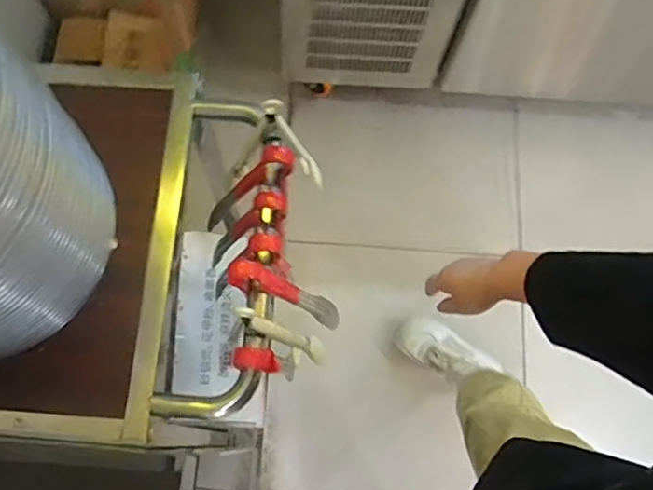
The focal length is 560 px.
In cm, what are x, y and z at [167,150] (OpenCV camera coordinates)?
(-18.2, -10.6, 64.2)

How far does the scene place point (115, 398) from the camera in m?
0.542

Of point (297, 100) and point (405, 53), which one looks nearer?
point (405, 53)

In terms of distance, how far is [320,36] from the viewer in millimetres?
1234

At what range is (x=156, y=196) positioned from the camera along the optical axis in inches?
24.63

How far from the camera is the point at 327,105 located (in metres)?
1.526

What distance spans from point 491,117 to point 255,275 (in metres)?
1.129

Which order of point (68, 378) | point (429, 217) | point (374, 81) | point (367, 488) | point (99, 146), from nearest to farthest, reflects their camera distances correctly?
point (68, 378) → point (99, 146) → point (367, 488) → point (374, 81) → point (429, 217)

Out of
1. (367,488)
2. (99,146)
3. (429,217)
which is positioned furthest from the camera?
(429,217)

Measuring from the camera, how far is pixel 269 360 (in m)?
0.538

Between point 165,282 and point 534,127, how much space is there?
1.195 meters

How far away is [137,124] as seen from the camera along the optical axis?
25.28 inches

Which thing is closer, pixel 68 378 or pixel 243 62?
pixel 68 378

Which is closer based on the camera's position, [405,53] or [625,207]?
[405,53]

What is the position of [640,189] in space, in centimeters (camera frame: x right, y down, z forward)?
(80.0, -13.6, 152.7)

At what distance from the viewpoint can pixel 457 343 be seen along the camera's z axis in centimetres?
125.4

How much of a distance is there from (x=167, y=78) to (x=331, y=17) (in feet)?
2.031

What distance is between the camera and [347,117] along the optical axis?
1536mm

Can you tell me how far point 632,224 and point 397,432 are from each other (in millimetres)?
834

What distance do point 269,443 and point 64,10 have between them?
3.292 feet

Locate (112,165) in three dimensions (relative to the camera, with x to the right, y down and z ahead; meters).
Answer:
(-0.243, -0.089, 0.631)

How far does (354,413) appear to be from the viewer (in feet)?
4.145

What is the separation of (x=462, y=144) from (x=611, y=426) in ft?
2.511
